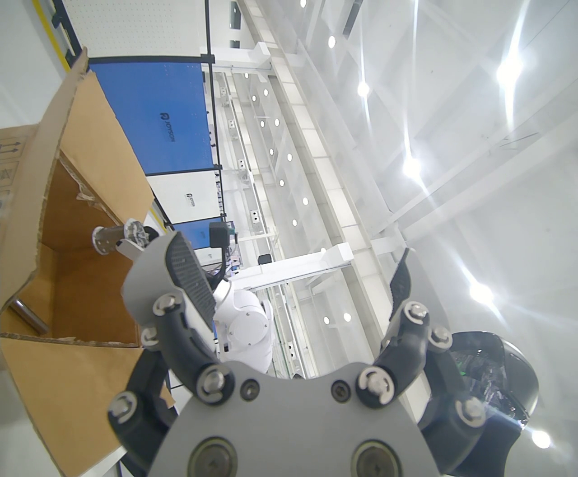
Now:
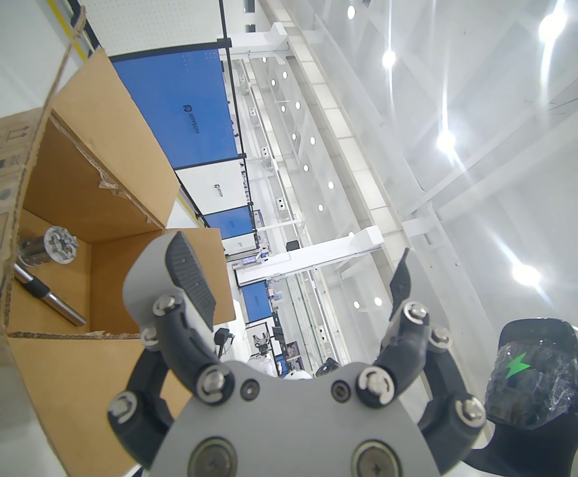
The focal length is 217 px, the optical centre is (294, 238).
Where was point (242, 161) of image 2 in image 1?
[217, 171]
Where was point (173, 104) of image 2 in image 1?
[151, 110]
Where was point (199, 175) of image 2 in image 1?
[171, 182]
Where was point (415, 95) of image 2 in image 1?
[385, 124]
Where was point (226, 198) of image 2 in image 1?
[198, 208]
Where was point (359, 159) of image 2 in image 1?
[333, 178]
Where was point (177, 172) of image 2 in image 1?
[148, 180]
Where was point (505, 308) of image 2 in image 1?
[462, 323]
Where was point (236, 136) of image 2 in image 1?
[213, 146]
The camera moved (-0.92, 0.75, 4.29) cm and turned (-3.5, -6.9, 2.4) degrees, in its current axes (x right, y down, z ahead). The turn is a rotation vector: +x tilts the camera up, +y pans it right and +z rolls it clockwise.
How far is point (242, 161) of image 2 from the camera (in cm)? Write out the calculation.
In image 1: (217, 171)
Lens distortion: small
Corrected for the turn = (217, 171) rotated by (3.5, 6.9, -2.4) degrees = (241, 162)
Parallax in x = 241 - 242 = -1 px, too small to triangulate
Depth by eye ≈ 325.5 cm
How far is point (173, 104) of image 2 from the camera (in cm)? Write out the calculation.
In image 1: (151, 110)
Lens distortion: too large to triangulate
Depth by eye ≈ 217.3 cm
